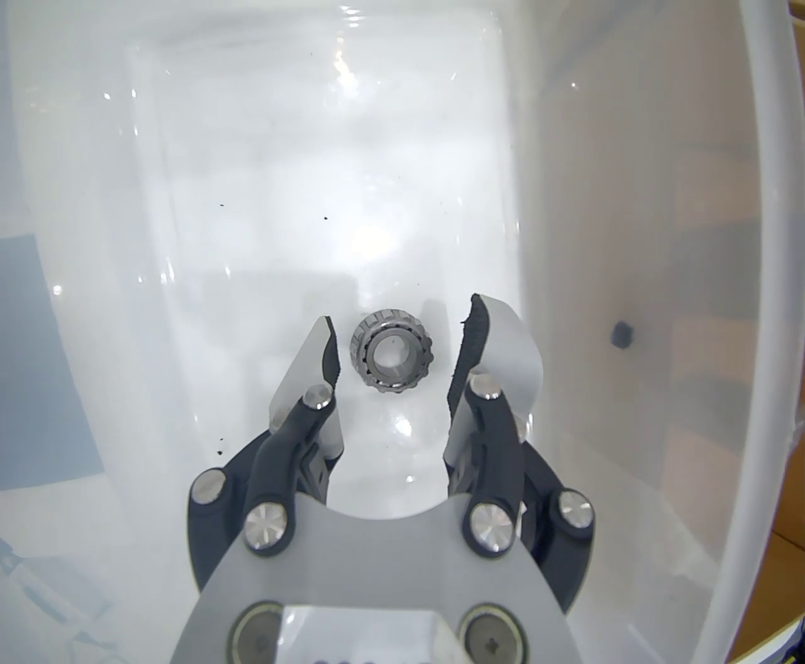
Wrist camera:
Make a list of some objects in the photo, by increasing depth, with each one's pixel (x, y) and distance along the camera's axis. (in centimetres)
- translucent plastic bin: [187, 186]; 12.7 cm
- metal roller bearing: [390, 348]; 14.2 cm

